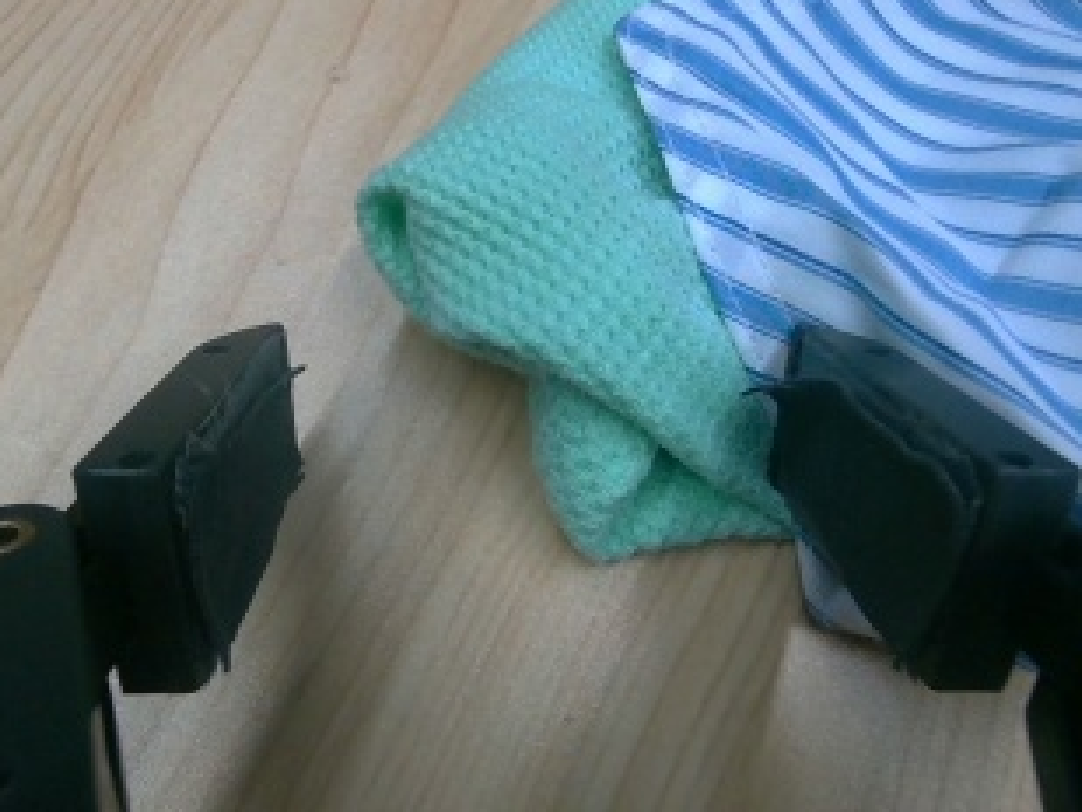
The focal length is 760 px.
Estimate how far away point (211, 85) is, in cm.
13.5
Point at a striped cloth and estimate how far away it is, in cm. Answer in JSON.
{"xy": [968, 183], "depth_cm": 11.1}
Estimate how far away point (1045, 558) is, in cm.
6.4
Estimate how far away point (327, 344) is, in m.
0.11
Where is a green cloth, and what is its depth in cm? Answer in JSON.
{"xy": [565, 302], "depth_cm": 8.5}
